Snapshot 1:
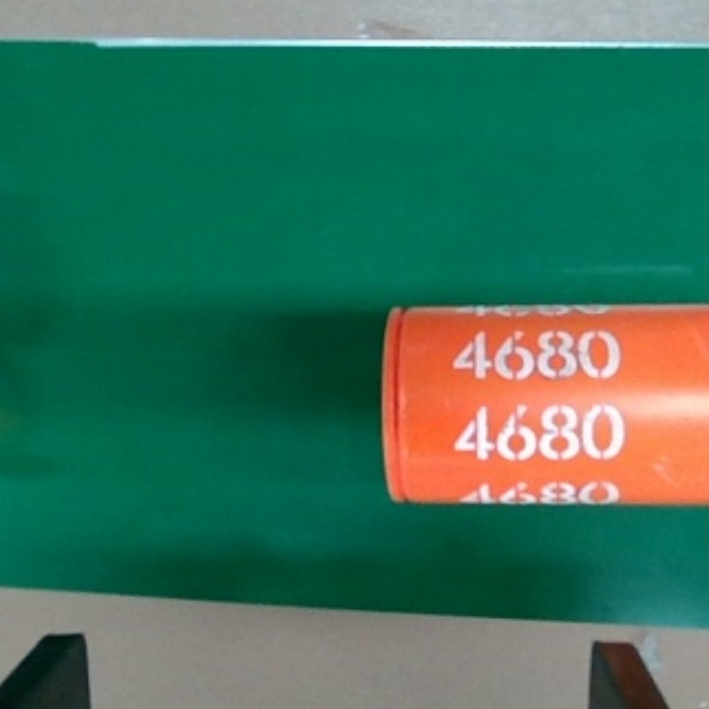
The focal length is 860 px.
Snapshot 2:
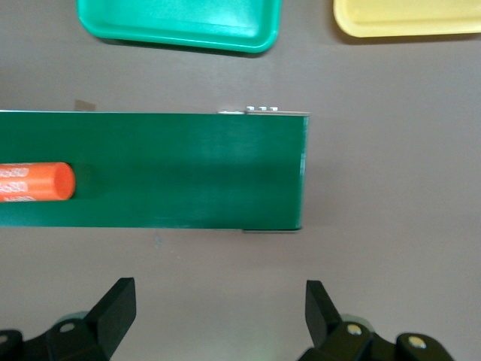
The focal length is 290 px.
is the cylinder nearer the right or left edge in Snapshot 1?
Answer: right
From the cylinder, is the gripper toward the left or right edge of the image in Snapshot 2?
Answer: right
